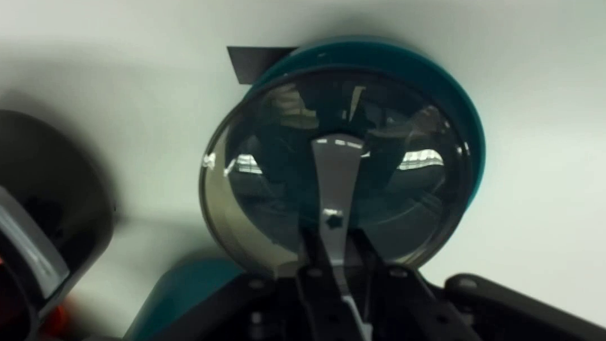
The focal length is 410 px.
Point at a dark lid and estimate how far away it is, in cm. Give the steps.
Position in the image: (353, 104)
Endpoints: (201, 175), (470, 162)
Apparent size = √((470 − 201)² + (175 − 162)²) = 269 px
True size ≈ 10.5 cm
Distance = focal length × true size / apparent size = 410 × 10.5 / 269 = 16.0 cm
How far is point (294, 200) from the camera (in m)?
0.173
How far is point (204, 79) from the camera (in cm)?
20.3
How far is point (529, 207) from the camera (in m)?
0.206
